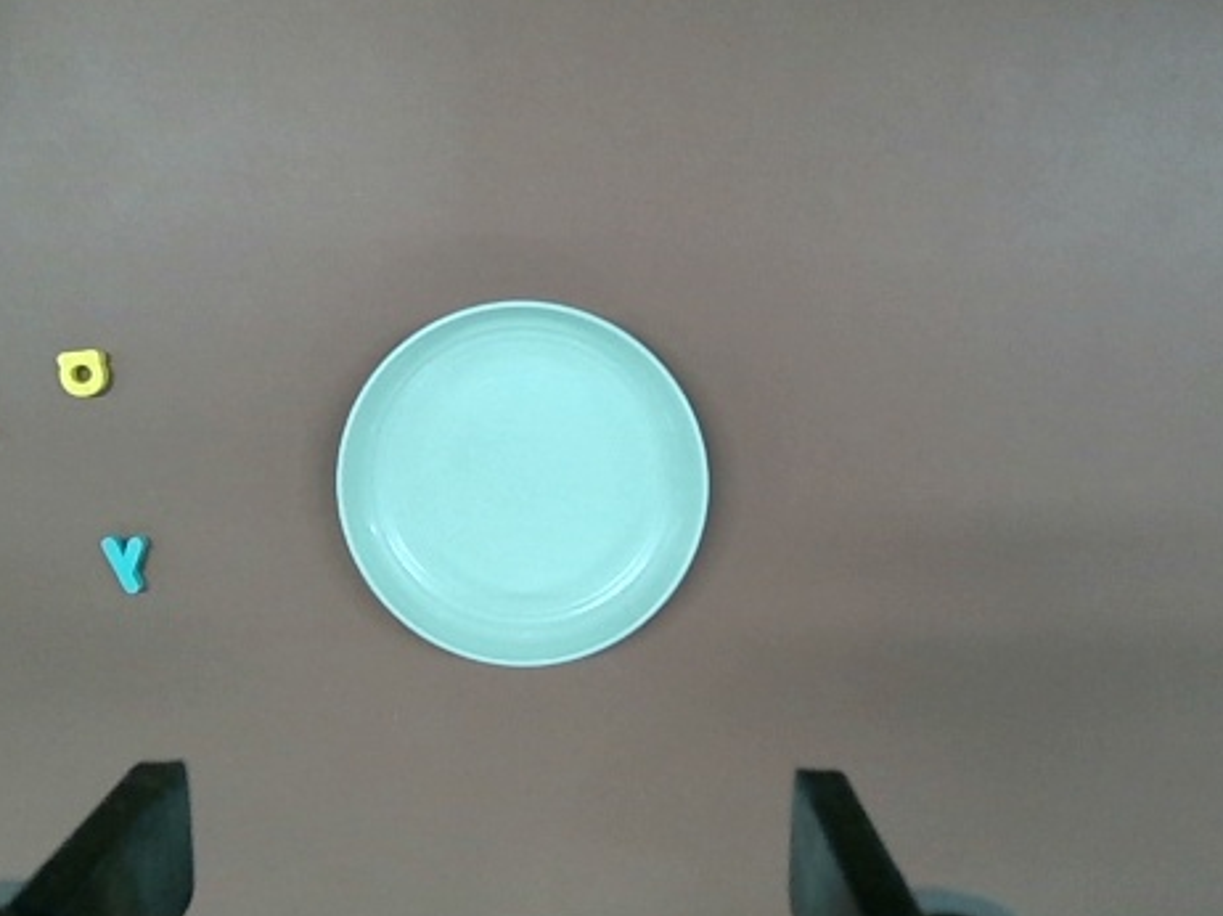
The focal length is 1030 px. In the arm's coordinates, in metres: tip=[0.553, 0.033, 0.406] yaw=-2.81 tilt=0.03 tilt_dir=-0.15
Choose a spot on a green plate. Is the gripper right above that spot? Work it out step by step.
Green plate: at (522, 483)
Where the gripper would land: (563, 454)
Gap right in the picture ≈ -0.023 m
Gap up in the picture ≈ -0.017 m
Picture right, in the arm's axes = (cos(yaw), sin(yaw)) = (cos(-2.81), sin(-2.81)) = (-0.946, -0.326)
Picture up, in the arm's axes = (-sin(yaw), cos(yaw)) = (0.326, -0.946)
Move = gap right × picture right + gap up × picture up = -0.023 × (-0.946, -0.326) + (-0.017) × (0.326, -0.946) = (0.016, 0.024) m
Goal = tip + move = (0.553, 0.033) + (0.016, 0.024) = (0.569, 0.057) m
Length of the move = √(0.016² + 0.024²) = 0.029 m
Lined up (within 0.02 m)? 0.029 ≥ 0.02, so no
